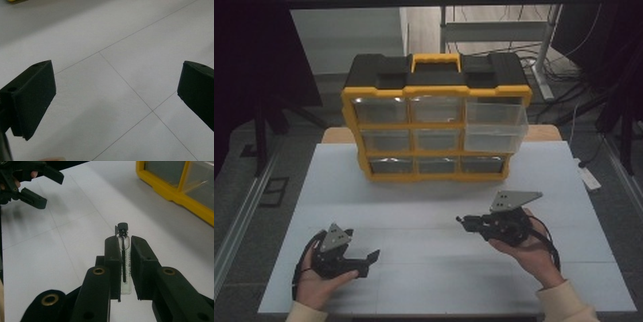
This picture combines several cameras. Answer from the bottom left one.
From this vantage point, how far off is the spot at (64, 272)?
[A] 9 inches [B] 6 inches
[A]

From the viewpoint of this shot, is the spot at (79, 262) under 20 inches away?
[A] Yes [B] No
[A]

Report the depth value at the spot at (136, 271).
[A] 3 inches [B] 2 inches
[A]

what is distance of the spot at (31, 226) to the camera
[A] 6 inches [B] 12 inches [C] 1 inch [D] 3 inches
[B]

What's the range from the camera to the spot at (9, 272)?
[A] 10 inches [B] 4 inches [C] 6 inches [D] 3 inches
[A]

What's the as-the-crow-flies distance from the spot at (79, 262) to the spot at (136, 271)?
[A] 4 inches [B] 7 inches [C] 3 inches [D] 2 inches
[B]

